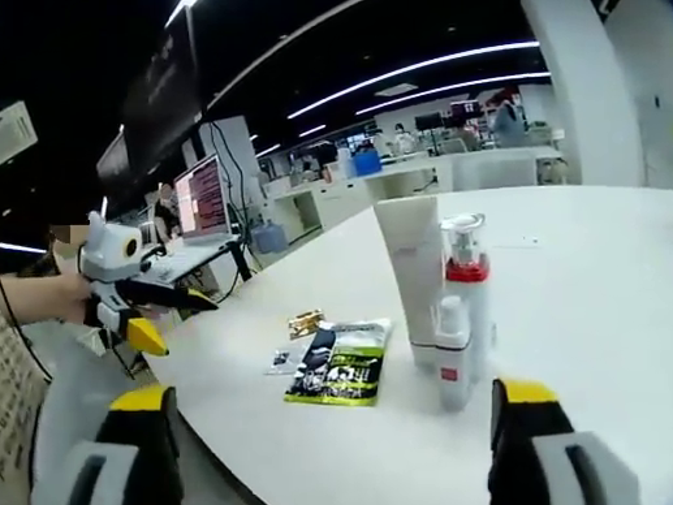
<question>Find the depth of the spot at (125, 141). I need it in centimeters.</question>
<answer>Close to 75.6 cm.</answer>
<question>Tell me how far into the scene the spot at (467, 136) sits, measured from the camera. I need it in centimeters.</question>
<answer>Estimated at 338.3 cm.</answer>
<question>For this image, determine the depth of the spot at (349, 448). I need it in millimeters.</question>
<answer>The spot at (349, 448) sits about 208 mm away.</answer>
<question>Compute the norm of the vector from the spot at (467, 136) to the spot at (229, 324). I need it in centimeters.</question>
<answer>My estimate is 401.1 cm.</answer>
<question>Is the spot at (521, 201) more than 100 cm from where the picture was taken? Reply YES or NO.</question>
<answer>NO</answer>
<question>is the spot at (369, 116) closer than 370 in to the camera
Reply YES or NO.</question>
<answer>YES</answer>
